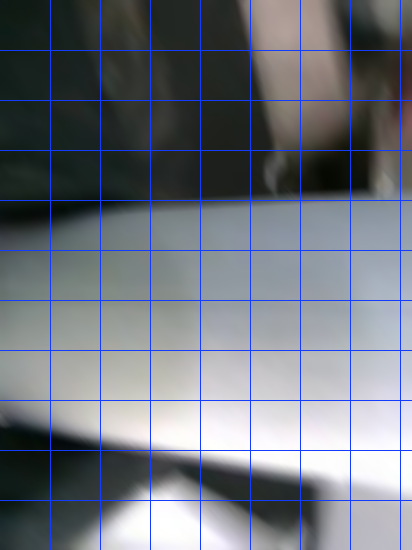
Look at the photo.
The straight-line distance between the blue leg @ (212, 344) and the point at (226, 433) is 1.3 cm.
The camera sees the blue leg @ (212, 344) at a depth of 5.7 cm.
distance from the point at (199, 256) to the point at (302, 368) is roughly 1.9 cm
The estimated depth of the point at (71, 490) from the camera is 6.3 cm.
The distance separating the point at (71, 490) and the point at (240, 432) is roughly 2.4 cm.
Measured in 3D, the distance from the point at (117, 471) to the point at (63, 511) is 0.9 cm.
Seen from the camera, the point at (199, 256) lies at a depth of 6.1 cm.
